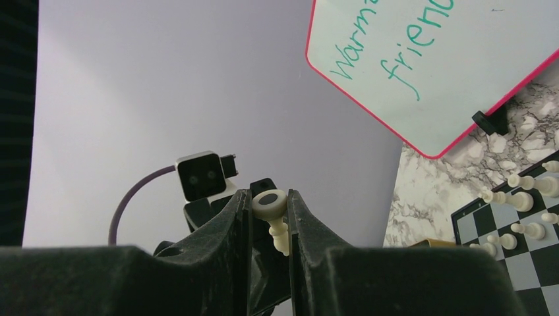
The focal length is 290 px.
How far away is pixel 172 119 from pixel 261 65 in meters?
0.256

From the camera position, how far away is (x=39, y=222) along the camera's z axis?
74.7 cm

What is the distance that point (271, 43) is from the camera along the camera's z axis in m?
0.681

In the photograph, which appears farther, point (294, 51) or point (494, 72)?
point (294, 51)

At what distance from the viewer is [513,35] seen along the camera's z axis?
281 millimetres

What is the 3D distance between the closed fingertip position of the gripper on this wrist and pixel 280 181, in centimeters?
56.4

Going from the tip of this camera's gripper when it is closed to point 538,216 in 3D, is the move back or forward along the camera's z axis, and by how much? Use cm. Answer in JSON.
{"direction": "forward", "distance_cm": 11.8}

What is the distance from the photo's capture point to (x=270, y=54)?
2.242 ft

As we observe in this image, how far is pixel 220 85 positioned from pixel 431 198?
0.518m

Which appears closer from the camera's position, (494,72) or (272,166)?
(494,72)

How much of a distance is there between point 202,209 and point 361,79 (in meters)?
0.351

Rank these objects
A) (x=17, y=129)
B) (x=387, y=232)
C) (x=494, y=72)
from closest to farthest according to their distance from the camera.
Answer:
(x=494, y=72), (x=387, y=232), (x=17, y=129)

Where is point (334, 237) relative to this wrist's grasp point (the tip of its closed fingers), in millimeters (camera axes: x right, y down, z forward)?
(21, 4, -65)

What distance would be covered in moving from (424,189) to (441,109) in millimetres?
182

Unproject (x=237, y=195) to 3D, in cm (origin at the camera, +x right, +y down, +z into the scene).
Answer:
(-2.0, 1.6, 13.0)

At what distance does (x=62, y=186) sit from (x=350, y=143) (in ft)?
2.440

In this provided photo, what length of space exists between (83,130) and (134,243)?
1.029ft

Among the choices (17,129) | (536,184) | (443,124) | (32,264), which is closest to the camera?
(32,264)

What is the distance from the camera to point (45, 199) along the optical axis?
2.424ft

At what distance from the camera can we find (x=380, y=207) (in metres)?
0.712

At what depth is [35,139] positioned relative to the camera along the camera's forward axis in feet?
2.371

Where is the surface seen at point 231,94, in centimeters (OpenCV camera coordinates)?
(-12.0, -15.8, 69.6)

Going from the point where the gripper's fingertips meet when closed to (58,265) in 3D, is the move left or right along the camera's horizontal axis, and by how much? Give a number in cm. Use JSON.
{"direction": "left", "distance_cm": 2.0}

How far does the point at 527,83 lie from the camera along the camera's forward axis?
29.6cm

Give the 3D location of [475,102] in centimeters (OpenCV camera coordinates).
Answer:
(24.0, -7.1, 34.9)

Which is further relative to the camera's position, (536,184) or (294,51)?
(294,51)

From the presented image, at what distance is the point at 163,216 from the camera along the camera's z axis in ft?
2.339
